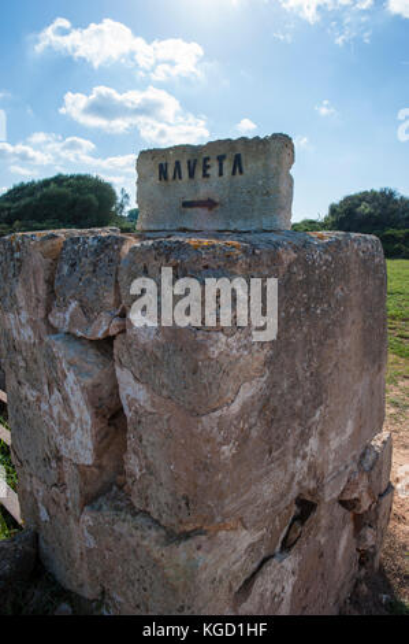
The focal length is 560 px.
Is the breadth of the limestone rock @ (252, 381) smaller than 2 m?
Yep.
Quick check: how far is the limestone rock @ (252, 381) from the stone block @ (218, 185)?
Straight line: 0.84 m.
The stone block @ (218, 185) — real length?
Approximately 0.51 m.
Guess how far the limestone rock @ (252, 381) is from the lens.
Approximately 1.28 m.
